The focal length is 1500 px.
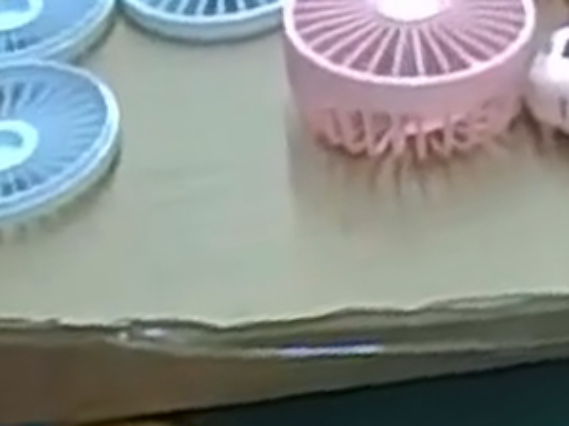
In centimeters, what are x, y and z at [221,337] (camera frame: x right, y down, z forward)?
(-1.7, 3.4, 41.7)

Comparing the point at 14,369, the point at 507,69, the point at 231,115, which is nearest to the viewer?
the point at 14,369

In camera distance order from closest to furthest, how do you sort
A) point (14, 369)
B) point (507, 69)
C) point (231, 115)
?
point (14, 369)
point (507, 69)
point (231, 115)

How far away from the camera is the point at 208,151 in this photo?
1.833ft

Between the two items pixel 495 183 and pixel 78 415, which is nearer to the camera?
pixel 78 415

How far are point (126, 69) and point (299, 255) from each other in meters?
0.127

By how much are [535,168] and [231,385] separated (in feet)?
0.478

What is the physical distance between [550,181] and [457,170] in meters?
0.034

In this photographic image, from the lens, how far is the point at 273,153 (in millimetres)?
549

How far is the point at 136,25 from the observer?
0.609m

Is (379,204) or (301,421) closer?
(301,421)

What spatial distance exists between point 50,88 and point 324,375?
194mm

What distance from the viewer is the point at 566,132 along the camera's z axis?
0.514m

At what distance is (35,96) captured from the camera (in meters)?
0.573

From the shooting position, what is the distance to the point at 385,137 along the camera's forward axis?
0.529 meters

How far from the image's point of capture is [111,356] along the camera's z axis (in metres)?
0.426

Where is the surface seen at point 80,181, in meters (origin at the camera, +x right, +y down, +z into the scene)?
(-0.070, -0.011, 0.524)

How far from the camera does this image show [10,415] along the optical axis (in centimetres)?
44.4

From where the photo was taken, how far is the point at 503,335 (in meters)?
0.418

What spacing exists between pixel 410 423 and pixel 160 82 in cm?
20.7

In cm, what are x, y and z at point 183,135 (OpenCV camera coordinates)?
(-3.8, -2.9, 56.9)

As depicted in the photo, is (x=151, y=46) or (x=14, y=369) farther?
(x=151, y=46)

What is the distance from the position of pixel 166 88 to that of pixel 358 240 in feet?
0.386
